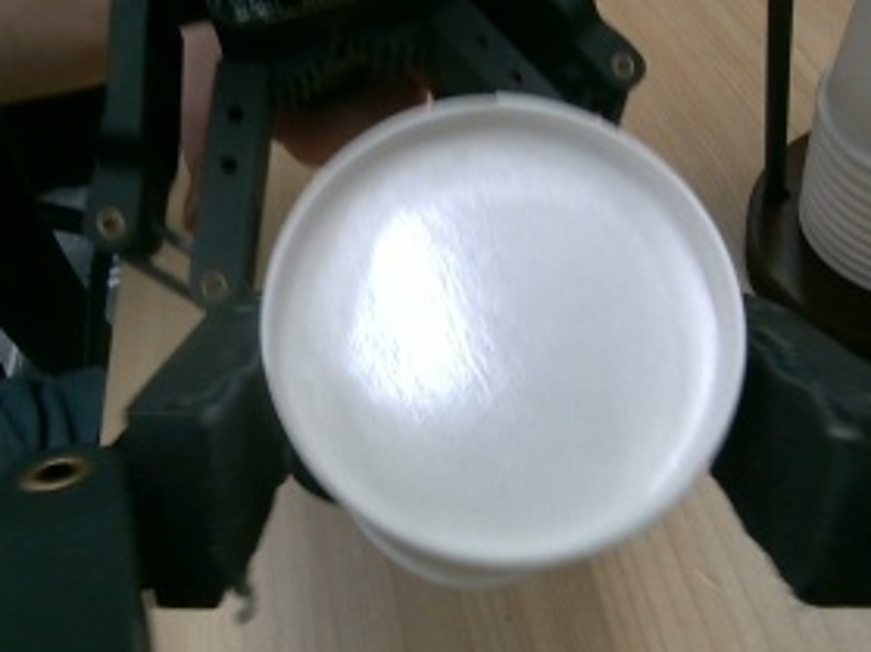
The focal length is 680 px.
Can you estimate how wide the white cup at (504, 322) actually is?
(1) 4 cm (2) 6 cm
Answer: 2
